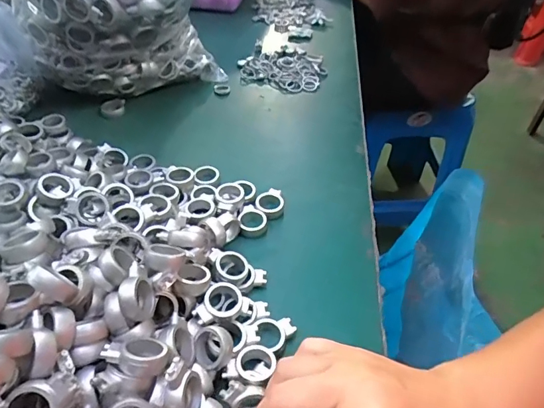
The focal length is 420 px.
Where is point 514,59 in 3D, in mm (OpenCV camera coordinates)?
(926, -554, 1599)

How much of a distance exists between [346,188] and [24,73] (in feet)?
1.30

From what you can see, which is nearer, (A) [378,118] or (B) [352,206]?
(B) [352,206]

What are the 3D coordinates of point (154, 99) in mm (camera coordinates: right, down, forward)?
(-146, -129, 517)

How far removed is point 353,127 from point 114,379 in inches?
14.75

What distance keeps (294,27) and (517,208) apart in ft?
4.05

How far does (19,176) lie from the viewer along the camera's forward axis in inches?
14.16

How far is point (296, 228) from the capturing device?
14.78 inches

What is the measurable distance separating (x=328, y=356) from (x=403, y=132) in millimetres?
858

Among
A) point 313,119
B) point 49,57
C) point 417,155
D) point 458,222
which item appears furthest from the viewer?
point 417,155

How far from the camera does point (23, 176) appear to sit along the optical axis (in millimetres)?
360

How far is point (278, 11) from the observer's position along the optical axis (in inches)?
28.56

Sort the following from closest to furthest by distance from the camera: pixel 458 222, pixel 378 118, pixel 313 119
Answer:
1. pixel 313 119
2. pixel 458 222
3. pixel 378 118

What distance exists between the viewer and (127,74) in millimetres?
476

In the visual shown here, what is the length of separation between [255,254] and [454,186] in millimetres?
346

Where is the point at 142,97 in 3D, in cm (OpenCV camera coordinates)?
(-16.0, -13.2, 51.7)

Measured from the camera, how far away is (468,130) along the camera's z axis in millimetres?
1000

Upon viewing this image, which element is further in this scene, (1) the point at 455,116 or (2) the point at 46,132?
(1) the point at 455,116

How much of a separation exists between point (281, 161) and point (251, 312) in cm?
19.8

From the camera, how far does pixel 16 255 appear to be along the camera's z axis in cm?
25.3

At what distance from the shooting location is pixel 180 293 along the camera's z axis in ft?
0.92

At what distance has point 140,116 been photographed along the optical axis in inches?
19.74
